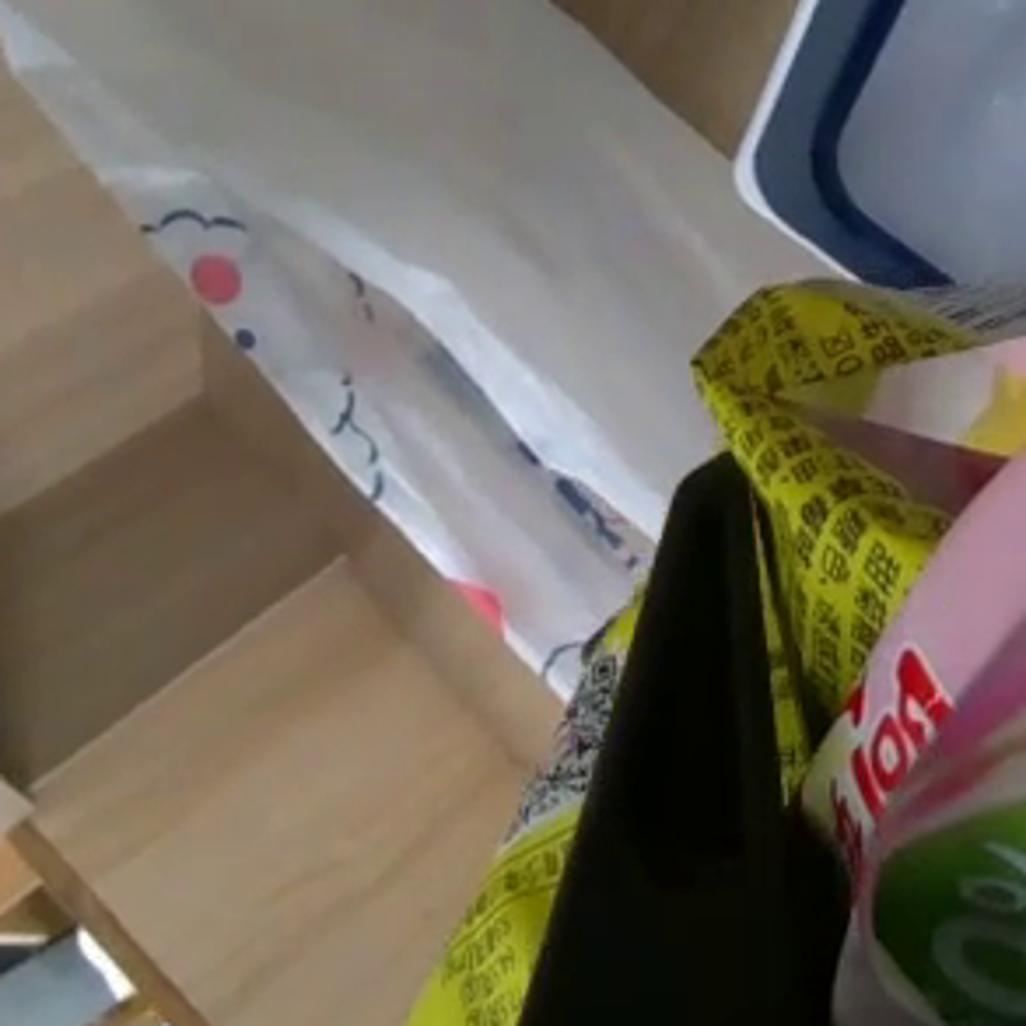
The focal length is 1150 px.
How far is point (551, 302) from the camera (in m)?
0.267
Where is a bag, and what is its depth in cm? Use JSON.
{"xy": [460, 236], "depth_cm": 26.8}
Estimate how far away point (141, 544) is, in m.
0.702
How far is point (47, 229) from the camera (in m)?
0.487
